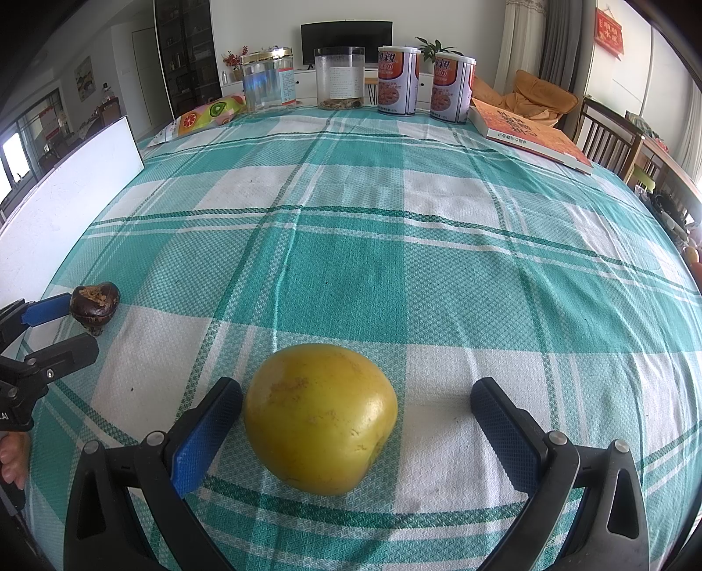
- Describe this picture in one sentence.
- A black gripper is around a yellow-green fruit on a table with a green and white checked cloth, with another gripper holding a small dark brown object at the left and jars and cans at the far end.
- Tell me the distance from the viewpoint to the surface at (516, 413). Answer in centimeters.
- About 7.4 cm from the camera.
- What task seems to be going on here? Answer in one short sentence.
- A gripper seems to be about to pick up a round yellow-green fruit.
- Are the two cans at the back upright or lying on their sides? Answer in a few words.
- They are upright.
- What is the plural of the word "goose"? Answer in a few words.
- The plural is "geese".
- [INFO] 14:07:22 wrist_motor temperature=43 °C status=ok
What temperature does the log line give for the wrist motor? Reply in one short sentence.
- The log line gives a wrist motor temperature of 43 °C.
